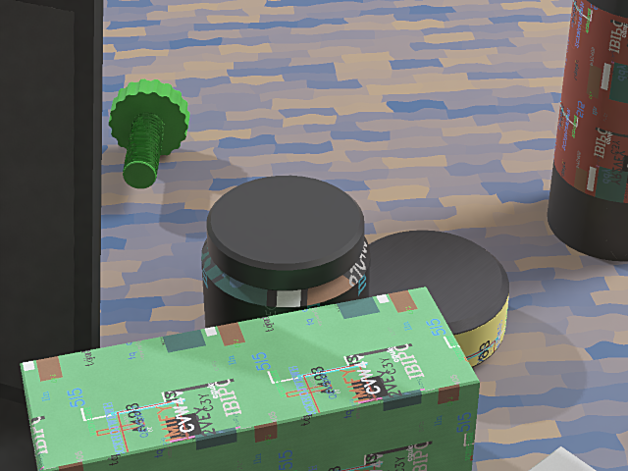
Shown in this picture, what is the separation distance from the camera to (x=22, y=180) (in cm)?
64.2

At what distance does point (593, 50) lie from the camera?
0.740 m

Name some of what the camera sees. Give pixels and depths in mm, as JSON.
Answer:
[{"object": "bolt", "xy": [147, 128], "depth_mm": 851}]

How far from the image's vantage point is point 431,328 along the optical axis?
23.73 inches

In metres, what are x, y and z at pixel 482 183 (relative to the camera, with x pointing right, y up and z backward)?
(0.101, 0.031, -0.864)

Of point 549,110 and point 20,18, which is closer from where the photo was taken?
point 20,18

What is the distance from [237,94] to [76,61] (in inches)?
13.46

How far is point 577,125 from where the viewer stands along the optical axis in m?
0.771

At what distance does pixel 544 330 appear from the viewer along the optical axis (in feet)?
2.484

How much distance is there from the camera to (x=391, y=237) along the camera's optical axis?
763 millimetres

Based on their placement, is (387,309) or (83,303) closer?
(387,309)

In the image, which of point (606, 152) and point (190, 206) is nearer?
point (606, 152)

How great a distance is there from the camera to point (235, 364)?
1.918 feet

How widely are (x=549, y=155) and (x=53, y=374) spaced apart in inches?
16.19

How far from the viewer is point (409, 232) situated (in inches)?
30.20

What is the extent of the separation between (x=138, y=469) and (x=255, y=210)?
0.476ft

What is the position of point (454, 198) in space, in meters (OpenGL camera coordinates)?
(0.083, 0.022, -0.852)

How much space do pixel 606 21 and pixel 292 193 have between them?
19.2cm
